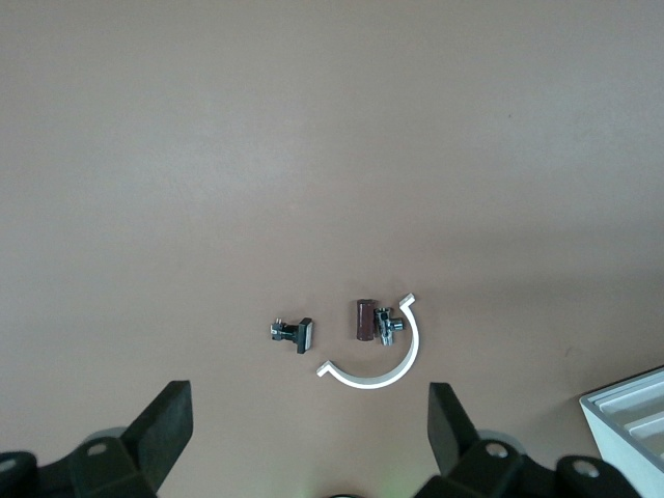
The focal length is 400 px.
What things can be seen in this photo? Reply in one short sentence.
A white curved piece, a dark brown cylinder, two small dark fittings with metallic parts, part of a white tray and black gripper fingers are in view.
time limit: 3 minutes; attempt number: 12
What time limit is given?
3 minutes
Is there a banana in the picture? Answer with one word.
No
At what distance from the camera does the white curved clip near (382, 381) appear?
Its depth is about 64.7 centimetres.
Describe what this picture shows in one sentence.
A robot gripper's black fingers reach over a plain beige surface where a few small parts lie, with the corner of a pale container at the right edge.
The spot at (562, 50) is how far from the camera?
The camera is 57.4 centimetres from the spot at (562, 50).
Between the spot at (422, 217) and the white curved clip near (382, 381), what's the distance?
Just about 27.0 centimetres.
